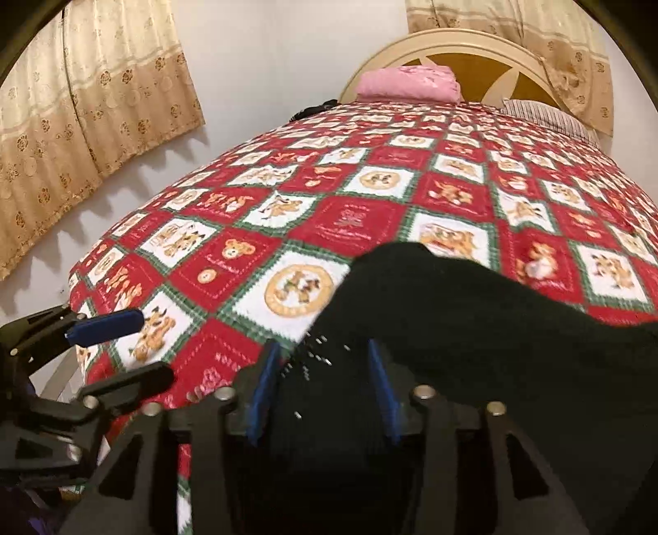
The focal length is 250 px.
### closest to cam between pixel x=371, y=404 and pixel x=202, y=151?
Pixel x=371, y=404.

### Range to pixel x=185, y=465?
9.3 cm.

### what depth is pixel x=177, y=301 at
19.0 cm.

### I'd like the distance from the camera to pixel x=383, y=311.
13.2 cm.

